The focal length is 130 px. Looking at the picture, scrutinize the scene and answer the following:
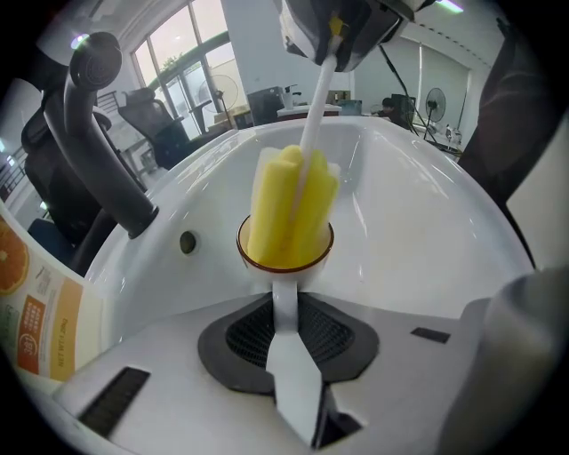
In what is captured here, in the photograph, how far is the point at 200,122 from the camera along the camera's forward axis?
0.961 metres

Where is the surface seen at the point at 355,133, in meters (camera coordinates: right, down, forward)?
(0.139, -0.186, 0.220)

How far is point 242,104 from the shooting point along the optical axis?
2518 millimetres

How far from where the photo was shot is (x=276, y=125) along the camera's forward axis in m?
0.272

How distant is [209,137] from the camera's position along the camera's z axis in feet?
2.479

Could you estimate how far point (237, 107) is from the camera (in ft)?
8.406

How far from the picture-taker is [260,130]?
0.265 metres

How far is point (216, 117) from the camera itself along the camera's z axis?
251.6 centimetres

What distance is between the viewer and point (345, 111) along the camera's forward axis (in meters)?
1.928

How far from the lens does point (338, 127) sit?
224 millimetres

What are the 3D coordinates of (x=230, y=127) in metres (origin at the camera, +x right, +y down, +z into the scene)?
(-1.253, -2.275, 2.544)
